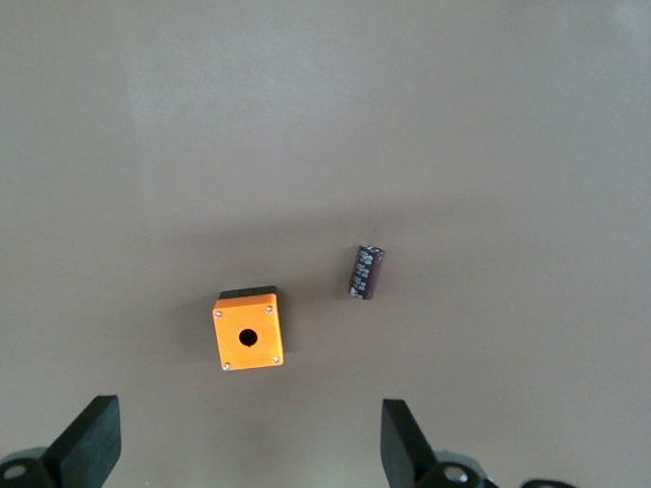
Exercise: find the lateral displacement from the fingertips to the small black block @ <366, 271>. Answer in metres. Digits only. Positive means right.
0.112
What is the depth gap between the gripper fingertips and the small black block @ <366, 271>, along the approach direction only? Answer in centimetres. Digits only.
37.1
